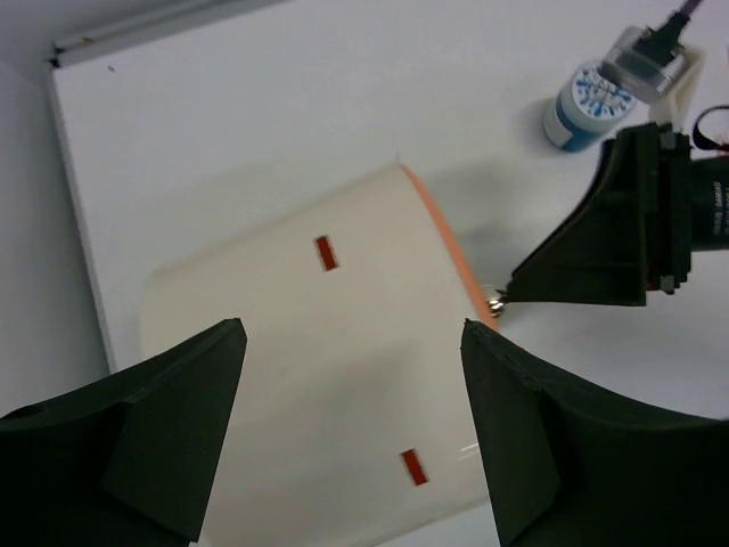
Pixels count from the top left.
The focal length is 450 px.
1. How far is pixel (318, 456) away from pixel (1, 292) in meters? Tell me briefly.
Measured in 3D, the distance from pixel (318, 456) to pixel (1, 292) is 0.444m.
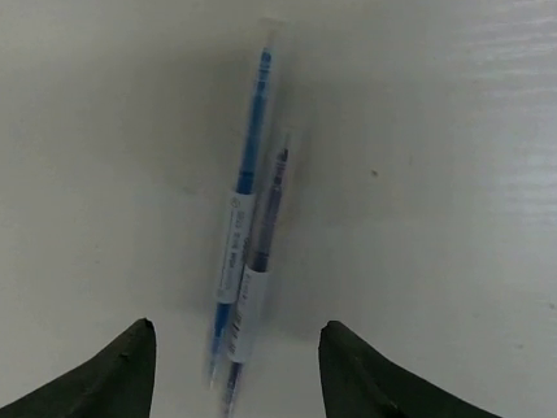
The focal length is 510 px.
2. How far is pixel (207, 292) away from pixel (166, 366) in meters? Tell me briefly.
Measured in 3D, the distance from pixel (207, 292) to pixel (166, 366) is 0.052m.
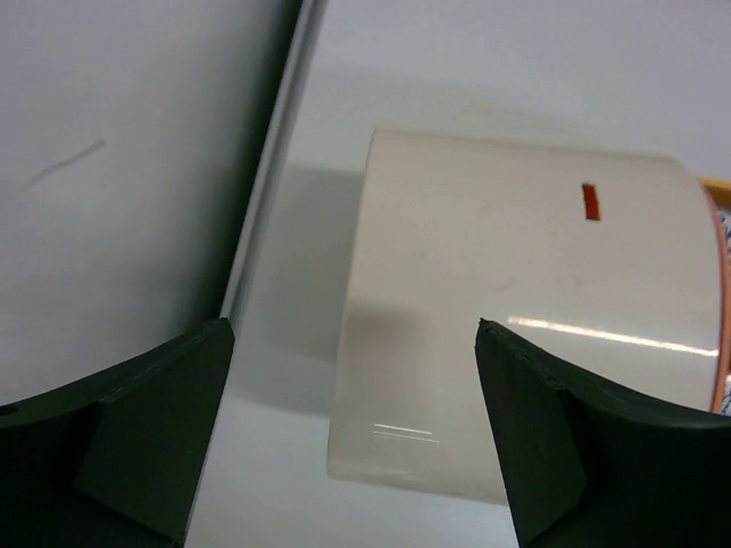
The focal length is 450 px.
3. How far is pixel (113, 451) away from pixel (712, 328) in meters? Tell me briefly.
Measured in 3D, the distance from pixel (113, 451) to pixel (712, 328) is 0.214m.
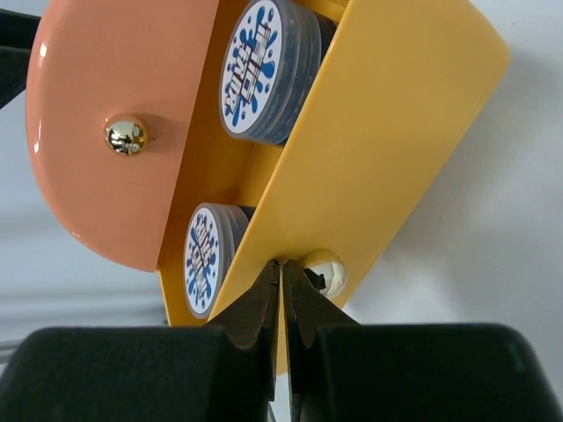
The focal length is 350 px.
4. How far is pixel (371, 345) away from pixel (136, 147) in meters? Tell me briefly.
Measured in 3D, the distance from pixel (371, 345) to pixel (136, 147) is 0.217m.
